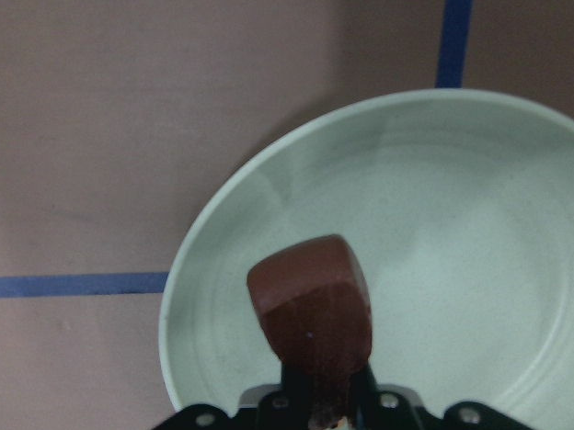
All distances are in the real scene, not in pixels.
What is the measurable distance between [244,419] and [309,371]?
0.030 meters

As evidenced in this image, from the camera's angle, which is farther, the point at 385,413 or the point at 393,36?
the point at 393,36

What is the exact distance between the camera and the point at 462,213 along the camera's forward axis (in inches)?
6.88

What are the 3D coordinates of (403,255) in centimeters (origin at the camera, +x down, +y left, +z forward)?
(1.7, -4.9, 18.1)

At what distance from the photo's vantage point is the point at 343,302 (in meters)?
0.133

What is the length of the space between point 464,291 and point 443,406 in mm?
64

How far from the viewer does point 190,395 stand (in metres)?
0.175

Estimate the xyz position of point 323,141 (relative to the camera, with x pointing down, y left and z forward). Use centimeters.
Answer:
(-2.5, -1.3, 14.8)

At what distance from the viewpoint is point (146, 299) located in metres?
0.185

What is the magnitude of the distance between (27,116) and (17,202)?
0.035m

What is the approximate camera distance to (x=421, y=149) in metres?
0.162

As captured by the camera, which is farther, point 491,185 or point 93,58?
point 491,185

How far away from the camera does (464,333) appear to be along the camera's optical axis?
197mm

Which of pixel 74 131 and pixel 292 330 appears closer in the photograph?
pixel 292 330

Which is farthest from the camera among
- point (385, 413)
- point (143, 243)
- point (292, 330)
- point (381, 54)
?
point (143, 243)

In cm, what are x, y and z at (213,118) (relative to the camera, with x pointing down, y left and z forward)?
(-3.6, 2.7, 15.9)

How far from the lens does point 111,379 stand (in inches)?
7.84

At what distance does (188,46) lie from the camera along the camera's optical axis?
0.150 metres

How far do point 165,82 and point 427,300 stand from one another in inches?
5.58

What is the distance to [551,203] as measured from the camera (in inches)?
6.74

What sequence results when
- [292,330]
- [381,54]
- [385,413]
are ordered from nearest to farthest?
[385,413] < [292,330] < [381,54]

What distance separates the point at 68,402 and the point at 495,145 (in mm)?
220

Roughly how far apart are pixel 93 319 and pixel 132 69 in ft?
0.356
